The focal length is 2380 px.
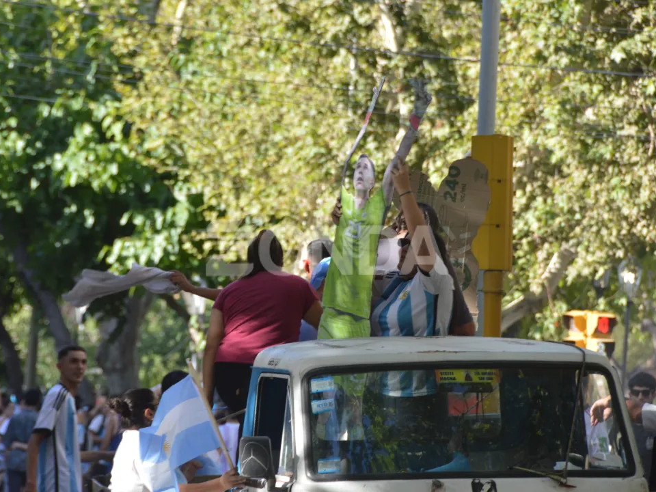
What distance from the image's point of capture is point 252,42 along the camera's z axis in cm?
3659

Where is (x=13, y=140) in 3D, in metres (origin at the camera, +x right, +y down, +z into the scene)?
(-5.12, -1.72, 38.72)

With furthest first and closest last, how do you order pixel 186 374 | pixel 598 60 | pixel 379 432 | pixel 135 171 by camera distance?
pixel 135 171
pixel 598 60
pixel 186 374
pixel 379 432

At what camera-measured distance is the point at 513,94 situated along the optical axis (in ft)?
109

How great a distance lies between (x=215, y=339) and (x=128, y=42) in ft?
87.7

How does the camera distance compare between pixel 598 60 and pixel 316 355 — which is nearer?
pixel 316 355

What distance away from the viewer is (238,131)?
119ft

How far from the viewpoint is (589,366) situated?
31.4 feet

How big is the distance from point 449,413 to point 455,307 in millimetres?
2344

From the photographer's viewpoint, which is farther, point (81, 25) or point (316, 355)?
point (81, 25)

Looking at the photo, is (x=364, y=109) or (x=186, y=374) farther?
(x=364, y=109)

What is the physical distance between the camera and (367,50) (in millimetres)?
32906

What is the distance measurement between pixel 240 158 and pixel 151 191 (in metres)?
2.82

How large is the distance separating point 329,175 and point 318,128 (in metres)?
0.70

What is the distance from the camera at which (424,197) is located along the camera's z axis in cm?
1457

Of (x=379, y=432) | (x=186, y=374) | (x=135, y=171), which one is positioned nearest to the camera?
(x=379, y=432)

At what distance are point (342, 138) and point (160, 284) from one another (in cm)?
2036

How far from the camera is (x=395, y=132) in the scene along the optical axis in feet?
111

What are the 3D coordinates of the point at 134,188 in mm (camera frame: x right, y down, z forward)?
(-3158, -941, 38780)

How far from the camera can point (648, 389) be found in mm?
15735

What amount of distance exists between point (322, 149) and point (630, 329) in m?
8.08

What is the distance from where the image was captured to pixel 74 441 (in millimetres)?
15132

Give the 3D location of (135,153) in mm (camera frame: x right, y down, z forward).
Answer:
(-3116, -1500, 38530)
